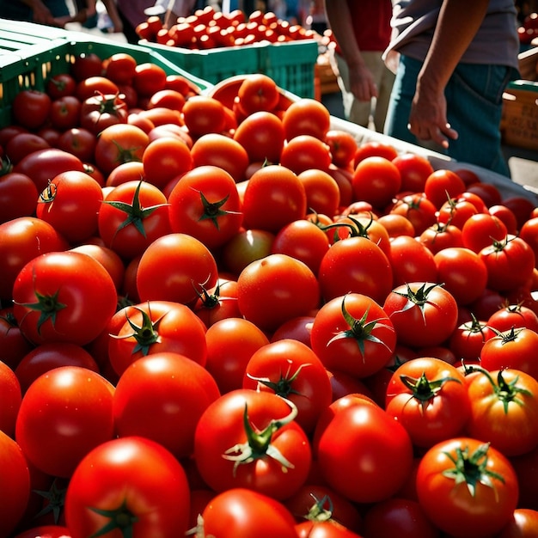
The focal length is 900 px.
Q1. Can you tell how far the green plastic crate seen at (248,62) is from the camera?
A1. 309.9 cm

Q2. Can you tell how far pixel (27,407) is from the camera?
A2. 137.9 cm

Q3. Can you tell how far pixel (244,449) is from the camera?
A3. 131.1 cm

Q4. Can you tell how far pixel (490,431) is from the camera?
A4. 141.1 cm

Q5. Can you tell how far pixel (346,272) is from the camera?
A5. 162.6 cm

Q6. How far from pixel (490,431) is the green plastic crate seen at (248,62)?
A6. 198.7 cm

